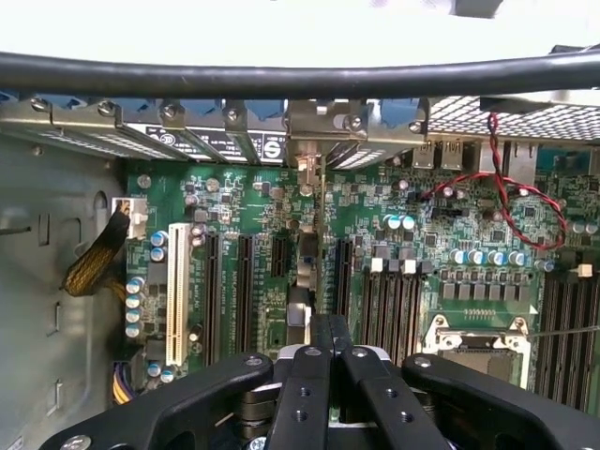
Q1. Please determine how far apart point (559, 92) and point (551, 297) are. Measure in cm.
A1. 20.9 cm

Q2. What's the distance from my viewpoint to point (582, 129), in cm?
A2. 18.0 cm

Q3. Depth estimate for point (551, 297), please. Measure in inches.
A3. 9.7 in

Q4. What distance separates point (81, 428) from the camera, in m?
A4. 0.075 m

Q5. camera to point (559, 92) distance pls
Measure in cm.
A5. 8.6 cm

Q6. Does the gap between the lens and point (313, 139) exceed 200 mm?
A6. no

